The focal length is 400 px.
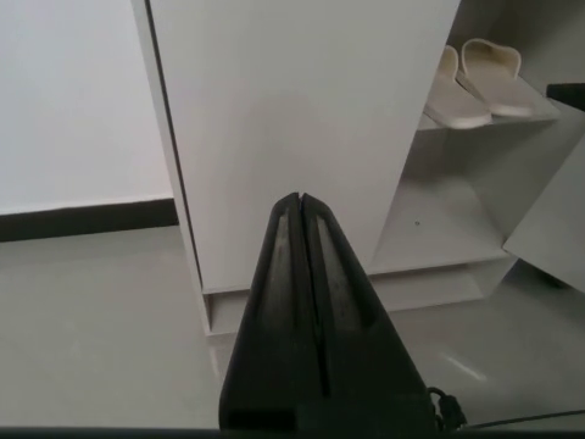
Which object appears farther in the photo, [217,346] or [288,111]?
[217,346]

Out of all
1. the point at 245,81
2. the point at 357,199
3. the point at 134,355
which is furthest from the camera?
the point at 134,355

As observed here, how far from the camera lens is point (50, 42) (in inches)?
21.68

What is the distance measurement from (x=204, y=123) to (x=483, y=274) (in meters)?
0.641

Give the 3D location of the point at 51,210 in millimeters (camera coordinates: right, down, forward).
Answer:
(-465, -18, 733)

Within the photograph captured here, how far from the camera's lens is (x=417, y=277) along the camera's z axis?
2.621 ft

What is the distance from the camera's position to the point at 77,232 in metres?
0.773

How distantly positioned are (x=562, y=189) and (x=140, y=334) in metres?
0.694

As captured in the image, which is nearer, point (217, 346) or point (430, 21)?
point (430, 21)

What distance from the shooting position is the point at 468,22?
658 millimetres

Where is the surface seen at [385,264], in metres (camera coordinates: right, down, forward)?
(0.150, 0.073, 0.658)

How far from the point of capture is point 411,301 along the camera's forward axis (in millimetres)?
776

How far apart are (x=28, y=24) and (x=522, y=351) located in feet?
3.154

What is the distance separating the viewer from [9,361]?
24.84 inches

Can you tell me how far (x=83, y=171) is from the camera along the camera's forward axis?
70.1 cm

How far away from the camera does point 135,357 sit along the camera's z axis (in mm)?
655

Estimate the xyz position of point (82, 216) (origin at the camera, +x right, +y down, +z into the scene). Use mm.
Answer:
(-415, -6, 753)

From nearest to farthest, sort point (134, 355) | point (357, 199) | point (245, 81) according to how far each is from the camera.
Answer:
point (245, 81), point (357, 199), point (134, 355)

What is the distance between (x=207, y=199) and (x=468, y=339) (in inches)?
22.40

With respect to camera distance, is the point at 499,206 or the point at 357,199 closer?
the point at 357,199

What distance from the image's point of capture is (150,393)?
0.624m

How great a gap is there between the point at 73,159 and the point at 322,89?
0.514m

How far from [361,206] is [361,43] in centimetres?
21.3
